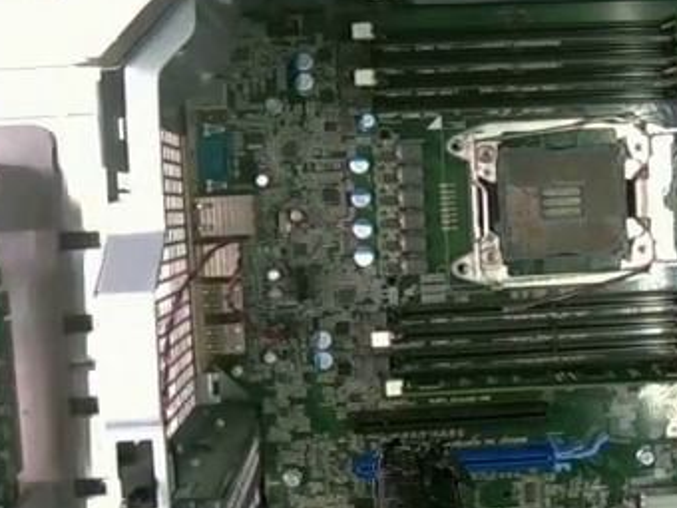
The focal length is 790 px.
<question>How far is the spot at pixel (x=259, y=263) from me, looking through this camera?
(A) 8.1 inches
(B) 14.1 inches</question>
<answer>(B) 14.1 inches</answer>
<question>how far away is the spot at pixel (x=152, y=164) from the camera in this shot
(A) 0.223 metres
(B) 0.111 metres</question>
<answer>(A) 0.223 metres</answer>
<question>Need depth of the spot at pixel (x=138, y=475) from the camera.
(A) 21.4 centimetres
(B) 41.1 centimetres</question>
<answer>(A) 21.4 centimetres</answer>
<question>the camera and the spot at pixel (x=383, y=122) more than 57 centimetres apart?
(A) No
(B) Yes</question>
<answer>(A) No</answer>
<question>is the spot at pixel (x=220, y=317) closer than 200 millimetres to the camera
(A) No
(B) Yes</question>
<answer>(A) No</answer>
